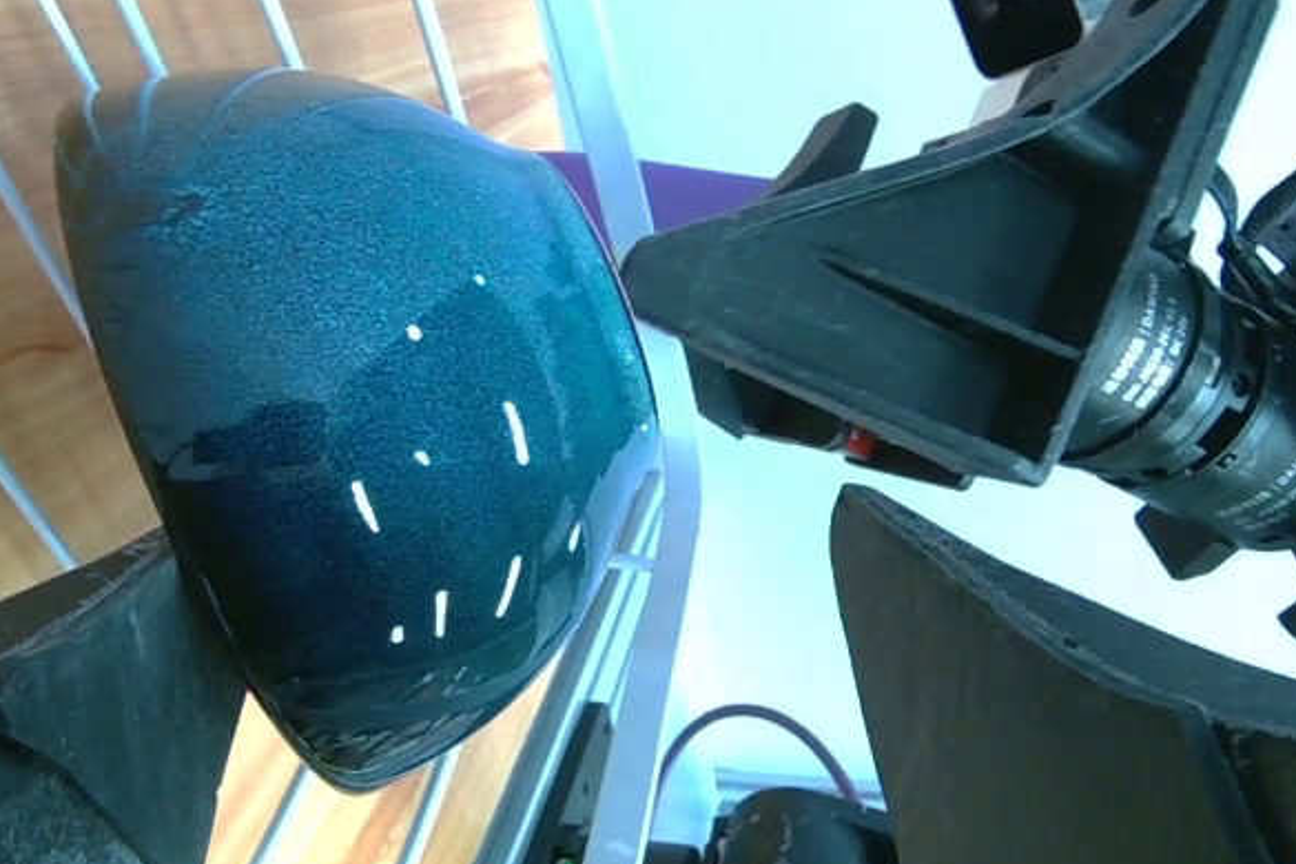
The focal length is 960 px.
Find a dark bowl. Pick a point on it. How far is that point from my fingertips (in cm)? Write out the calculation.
Where the fingertips would meet: pixel (555, 505), depth: about 14.9 cm
Dark bowl: pixel (373, 362), depth: about 11.4 cm
Ahead = object depth - fingertip depth = 11.4 - 14.9 = -3.5 cm
Right of the fingertips: about -2.1 cm
Down from the fingertips: about -2.1 cm
Total distance = sqrt(ahead^2 + right^2 + down^2) = sqrt((-3.5)^2 + (-2.1)^2 + (-2.1)^2) = 4.6 cm
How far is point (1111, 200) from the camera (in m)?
0.171
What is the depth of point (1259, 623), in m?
0.553
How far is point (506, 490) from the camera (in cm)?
12.3
